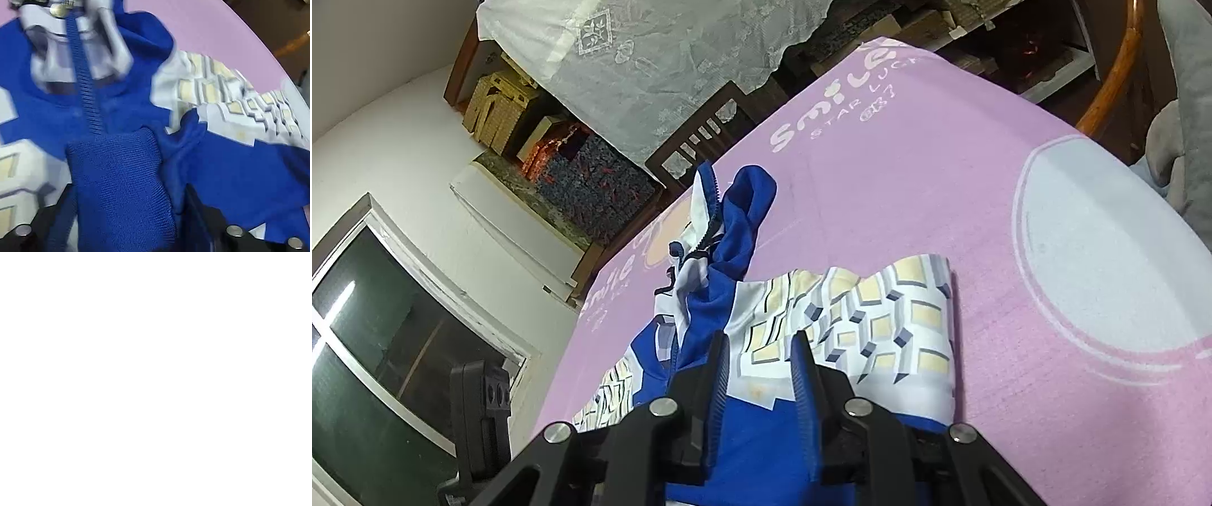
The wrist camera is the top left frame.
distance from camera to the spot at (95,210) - 10.8 cm.
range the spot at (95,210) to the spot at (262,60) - 33.4 cm.
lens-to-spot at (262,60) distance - 31.9 cm.
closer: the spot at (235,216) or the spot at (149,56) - The spot at (235,216).
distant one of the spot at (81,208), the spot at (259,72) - The spot at (259,72).
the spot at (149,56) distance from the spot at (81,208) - 13.0 cm.
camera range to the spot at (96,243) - 10.2 cm.
